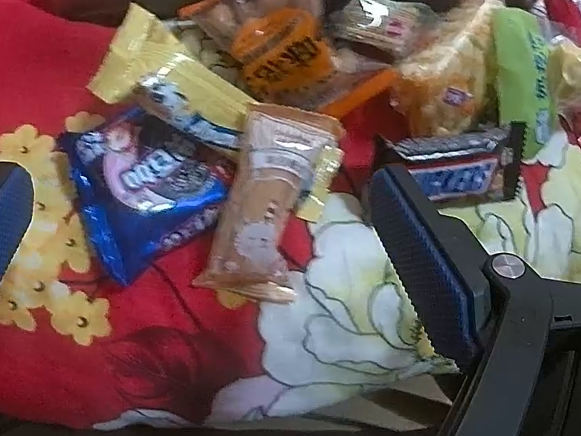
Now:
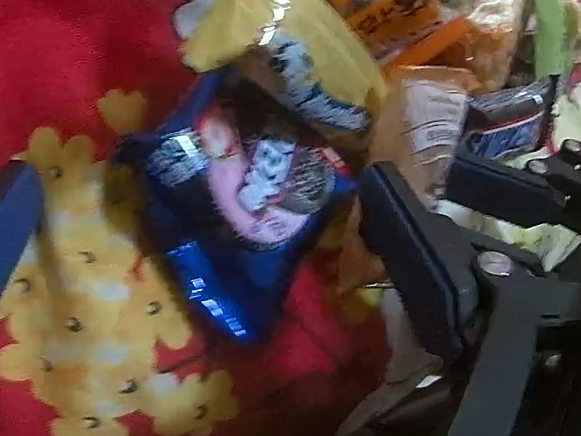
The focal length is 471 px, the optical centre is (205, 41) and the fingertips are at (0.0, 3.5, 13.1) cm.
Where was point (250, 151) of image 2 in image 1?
[145, 153]
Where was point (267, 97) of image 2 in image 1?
[162, 121]
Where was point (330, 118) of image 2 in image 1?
[216, 139]
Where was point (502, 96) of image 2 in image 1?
[443, 140]
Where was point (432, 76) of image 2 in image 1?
[285, 115]
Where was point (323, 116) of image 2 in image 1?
[211, 137]
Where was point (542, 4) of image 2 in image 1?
[505, 53]
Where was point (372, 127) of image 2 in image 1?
[245, 147]
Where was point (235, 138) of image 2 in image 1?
[133, 143]
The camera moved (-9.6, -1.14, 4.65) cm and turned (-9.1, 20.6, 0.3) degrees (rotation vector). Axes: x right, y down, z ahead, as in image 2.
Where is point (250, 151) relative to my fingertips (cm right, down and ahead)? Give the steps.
Same point in image 1: (145, 153)
Lens distortion: small
With the camera's turn undone = (145, 153) rotated by (9.1, -20.6, -0.3) degrees = (-39, 85)
Shift in x = -39 - 250 = -289 px
Pixels from centre = -39 - 205 = -244 px
Depth = (focal length * move right - pixels from centre * move ahead) / shift = (471 * (-9.6) - (-244) * 4.65) / (-289) = (-4521.6 - (-1134.6)) / (-289) = -3387 / (-289) = 11.7 cm
Right of the camera = (x - centre x) * depth / focal length = (250 - 205) * 11.7 / 471 = 1.1 cm
Down from the camera = (y - centre y) * depth / focal length = (151 - 41) * 11.7 / 471 = 2.7 cm
Offset = (right, down, depth) - fingertips = (1.1, 2.7, 11.7) - (0.0, 3.5, 13.1) = (1.1, -0.8, -1.4) cm
Between the fingers? maybe
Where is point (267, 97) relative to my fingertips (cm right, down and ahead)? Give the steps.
Same point in image 1: (162, 121)
Lens distortion: small
With the camera's turn undone = (162, 121) rotated by (9.1, -20.6, -0.3) degrees = (-21, 50)
Shift in x = -21 - 267 = -288 px
Pixels from centre = -21 - 205 = -226 px
Depth = (focal length * move right - pixels from centre * move ahead) / shift = (471 * (-9.6) - (-226) * 4.65) / (-288) = (-4521.6 - (-1050.9)) / (-288) = -3470.7 / (-288) = 12.1 cm
Right of the camera = (x - centre x) * depth / focal length = (267 - 205) * 12.1 / 471 = 1.6 cm
Down from the camera = (y - centre y) * depth / focal length = (97 - 41) * 12.1 / 471 = 1.4 cm
Offset = (right, down, depth) - fingertips = (1.6, 1.4, 12.1) - (0.0, 3.5, 13.1) = (1.6, -2.1, -1.0) cm
Between the fingers? no
